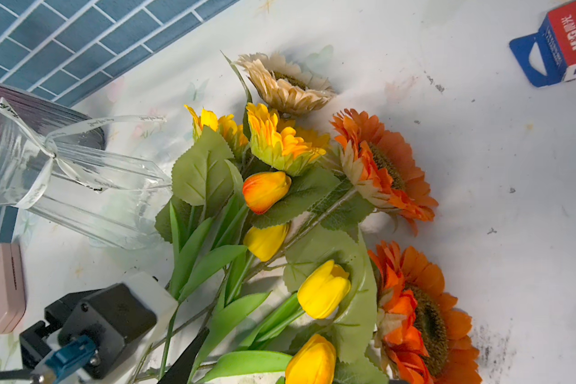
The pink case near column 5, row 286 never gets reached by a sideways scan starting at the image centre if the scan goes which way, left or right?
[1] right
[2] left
1
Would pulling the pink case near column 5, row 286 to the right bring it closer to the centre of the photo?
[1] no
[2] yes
2
